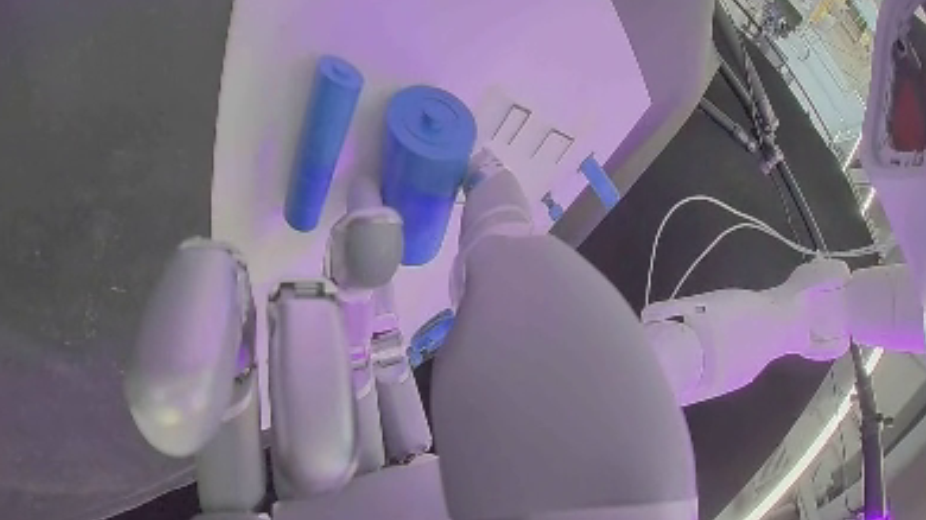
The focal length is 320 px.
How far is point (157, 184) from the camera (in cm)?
7.9
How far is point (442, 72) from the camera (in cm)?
11.5
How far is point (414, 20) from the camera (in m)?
0.092
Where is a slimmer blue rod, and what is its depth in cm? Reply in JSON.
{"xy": [321, 136], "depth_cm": 8.8}
